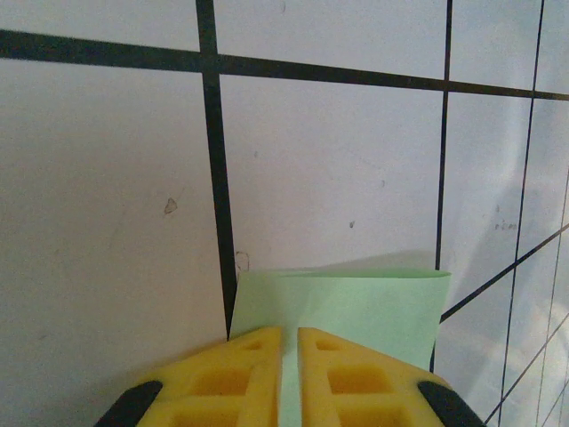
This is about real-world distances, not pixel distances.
<question>How far is point (412,98) to point (435,84)?</question>
<answer>about 1.6 cm</answer>
<question>depth of point (399,302)</question>
<answer>about 12.9 cm</answer>
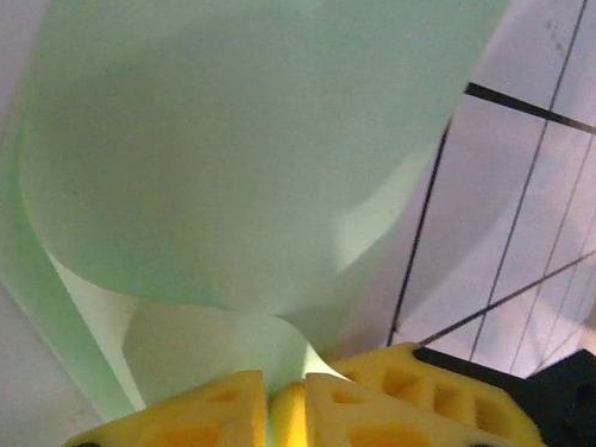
<question>How far is point (293,400) to point (544,137)?</question>
<answer>about 18.7 cm</answer>
<question>depth of point (437,388)</question>
<answer>about 12.8 cm</answer>
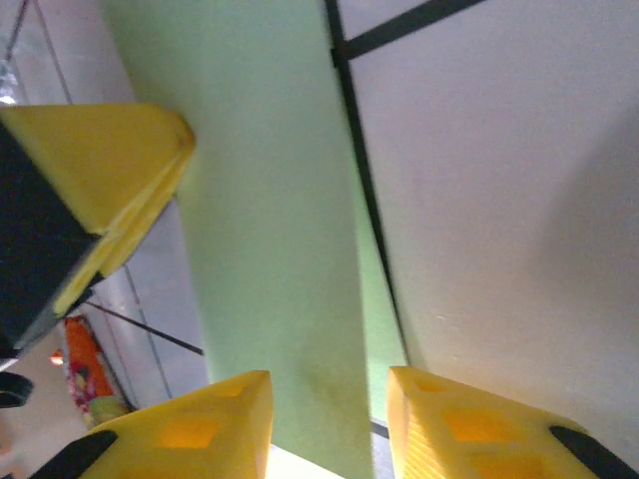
<question>How far is point (510,39) to point (453,205)?</question>
<answer>about 3.0 cm</answer>
<question>depth of point (510,39)</question>
<answer>about 6.2 cm</answer>
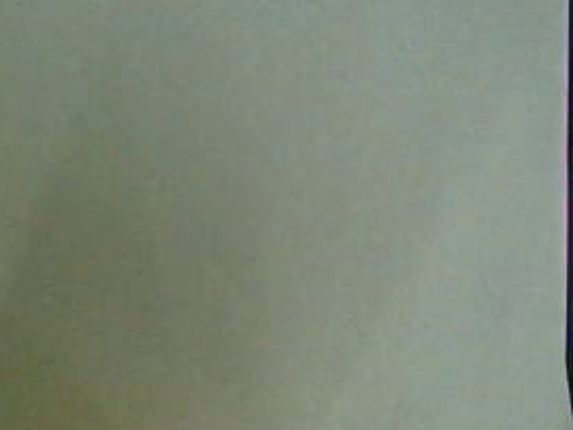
<question>How far is point (24,189) to point (301,210)?</question>
<answer>about 3.3 cm</answer>
<question>depth of point (322,311)</question>
<answer>about 10.1 cm</answer>
